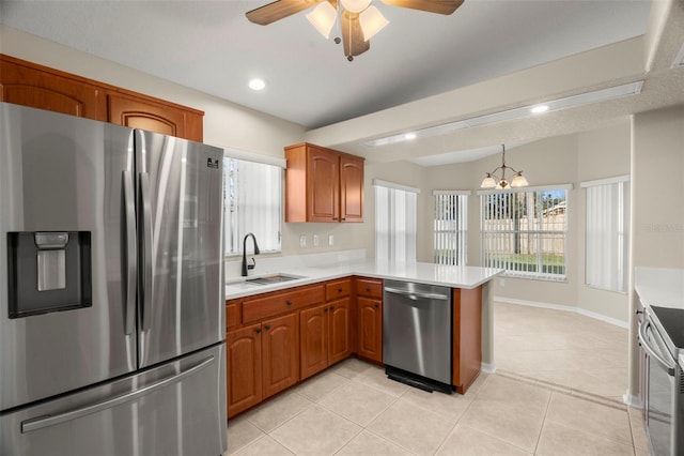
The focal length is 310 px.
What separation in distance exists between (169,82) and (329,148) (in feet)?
5.24

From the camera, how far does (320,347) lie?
2.81 metres

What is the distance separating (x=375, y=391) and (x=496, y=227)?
4531mm

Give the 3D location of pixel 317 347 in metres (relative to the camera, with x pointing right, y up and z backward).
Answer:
(-0.22, -1.08, -2.79)

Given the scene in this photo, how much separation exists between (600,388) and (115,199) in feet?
12.5

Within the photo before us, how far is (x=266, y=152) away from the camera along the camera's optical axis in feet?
10.6

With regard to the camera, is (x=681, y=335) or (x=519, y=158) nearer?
(x=681, y=335)

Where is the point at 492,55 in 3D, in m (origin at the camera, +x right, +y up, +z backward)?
(1.11, 1.27, -2.28)

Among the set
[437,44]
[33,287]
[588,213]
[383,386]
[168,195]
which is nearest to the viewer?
[33,287]

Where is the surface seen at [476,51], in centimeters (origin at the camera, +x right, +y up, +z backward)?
(97, 127, -223)

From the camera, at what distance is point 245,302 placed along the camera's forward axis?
2.23 m

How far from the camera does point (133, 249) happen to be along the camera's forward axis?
4.85ft

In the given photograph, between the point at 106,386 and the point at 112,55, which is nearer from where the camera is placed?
the point at 106,386

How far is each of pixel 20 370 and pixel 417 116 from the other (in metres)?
2.83

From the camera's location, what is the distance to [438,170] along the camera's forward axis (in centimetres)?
638

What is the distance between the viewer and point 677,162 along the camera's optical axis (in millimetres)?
2203

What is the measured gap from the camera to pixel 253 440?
2.03m

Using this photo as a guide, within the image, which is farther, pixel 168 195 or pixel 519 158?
pixel 519 158

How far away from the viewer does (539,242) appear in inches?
219

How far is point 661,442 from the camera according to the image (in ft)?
4.76

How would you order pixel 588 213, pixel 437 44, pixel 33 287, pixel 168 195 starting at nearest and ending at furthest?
1. pixel 33 287
2. pixel 168 195
3. pixel 437 44
4. pixel 588 213

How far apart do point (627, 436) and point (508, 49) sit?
2734 millimetres

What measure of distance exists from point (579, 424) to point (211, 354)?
2549 millimetres
